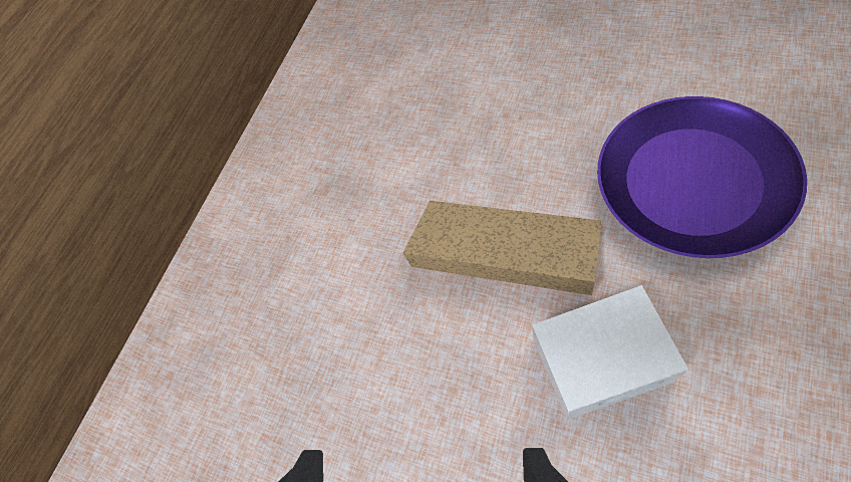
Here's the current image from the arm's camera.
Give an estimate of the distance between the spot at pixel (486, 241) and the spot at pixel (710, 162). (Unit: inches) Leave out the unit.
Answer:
7
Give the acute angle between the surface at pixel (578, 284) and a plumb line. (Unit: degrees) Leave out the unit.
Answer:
1
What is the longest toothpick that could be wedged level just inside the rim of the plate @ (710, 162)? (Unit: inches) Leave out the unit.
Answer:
5
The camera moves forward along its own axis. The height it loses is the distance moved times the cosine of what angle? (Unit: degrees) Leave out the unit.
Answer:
28
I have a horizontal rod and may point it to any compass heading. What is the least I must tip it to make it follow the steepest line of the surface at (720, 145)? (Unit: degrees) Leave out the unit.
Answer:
0
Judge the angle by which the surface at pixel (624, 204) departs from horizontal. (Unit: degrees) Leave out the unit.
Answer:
26
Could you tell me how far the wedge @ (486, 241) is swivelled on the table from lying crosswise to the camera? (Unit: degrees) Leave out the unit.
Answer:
14
